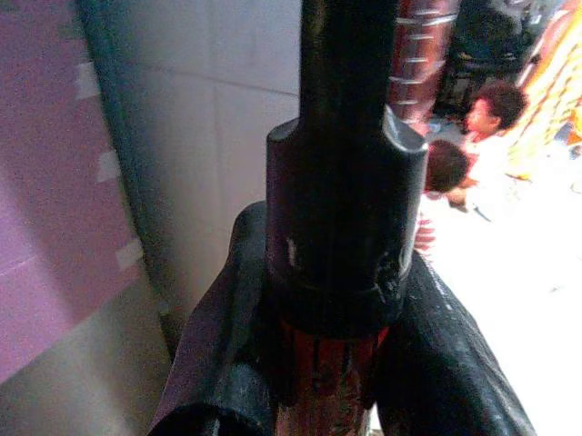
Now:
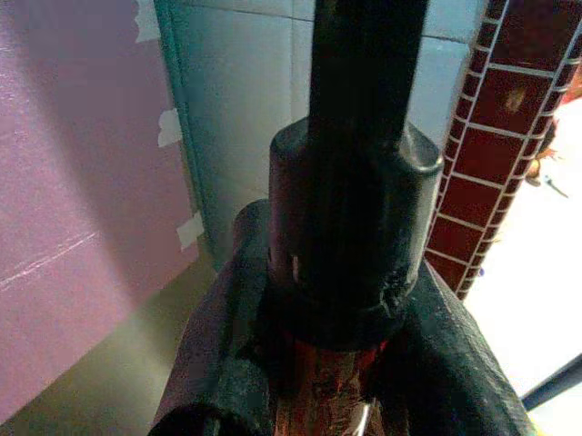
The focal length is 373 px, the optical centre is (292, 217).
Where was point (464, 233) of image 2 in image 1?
hidden
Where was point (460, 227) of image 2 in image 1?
hidden
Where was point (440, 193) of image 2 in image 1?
hidden
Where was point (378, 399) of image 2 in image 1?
on the gripper
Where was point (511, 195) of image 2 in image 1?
hidden
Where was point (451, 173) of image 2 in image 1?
hidden
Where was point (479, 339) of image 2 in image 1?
on the gripper
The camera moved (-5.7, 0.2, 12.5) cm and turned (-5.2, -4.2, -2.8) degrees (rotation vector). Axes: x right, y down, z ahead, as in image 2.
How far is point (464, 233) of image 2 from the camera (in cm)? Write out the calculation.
Same point in image 1: hidden, so can't triangulate
Depth by eye ≈ 35.8 cm
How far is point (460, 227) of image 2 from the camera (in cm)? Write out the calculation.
Same point in image 1: hidden, so can't triangulate
Depth by eye ≈ 35.7 cm
